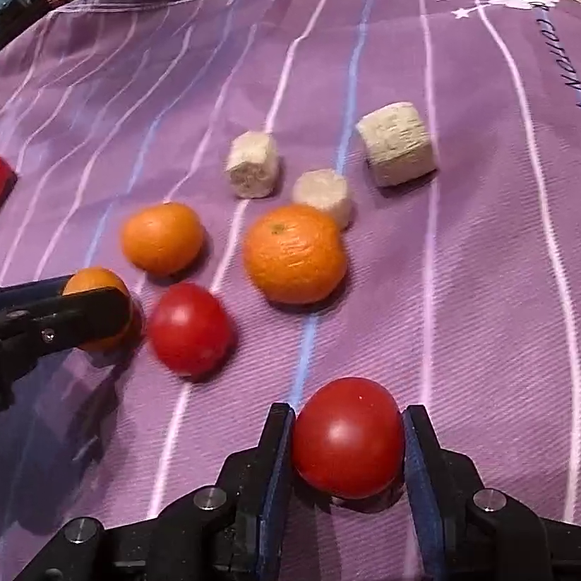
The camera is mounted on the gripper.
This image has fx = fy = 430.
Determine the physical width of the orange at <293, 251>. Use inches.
1.3 inches.
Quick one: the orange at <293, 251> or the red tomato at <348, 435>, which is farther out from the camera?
The orange.
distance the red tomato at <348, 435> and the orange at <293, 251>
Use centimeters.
6.3 centimeters.
